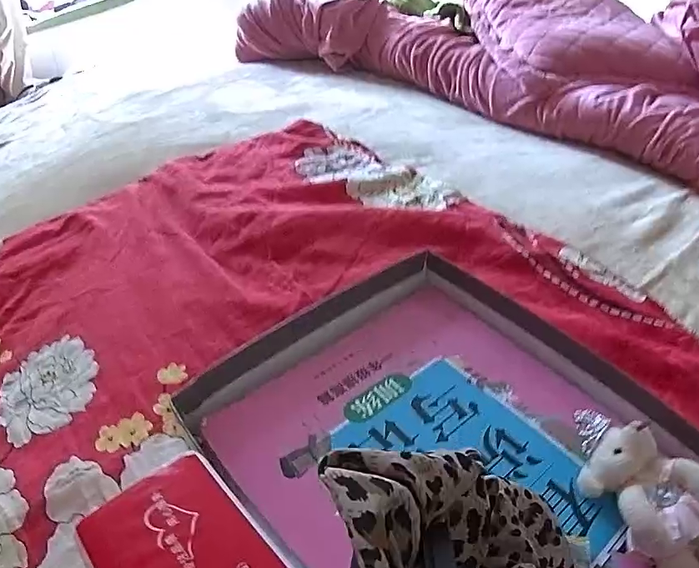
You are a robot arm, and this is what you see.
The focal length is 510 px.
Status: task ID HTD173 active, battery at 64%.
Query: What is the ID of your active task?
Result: HTD173
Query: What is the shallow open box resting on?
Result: The red floral blanket
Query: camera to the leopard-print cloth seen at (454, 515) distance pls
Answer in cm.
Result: 10.8
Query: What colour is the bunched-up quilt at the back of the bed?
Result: Pink
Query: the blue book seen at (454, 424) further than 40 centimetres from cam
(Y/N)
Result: N
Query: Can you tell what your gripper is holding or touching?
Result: No, my gripper's jaws can't be clearly made out, so I can't tell whether it is holding anything.
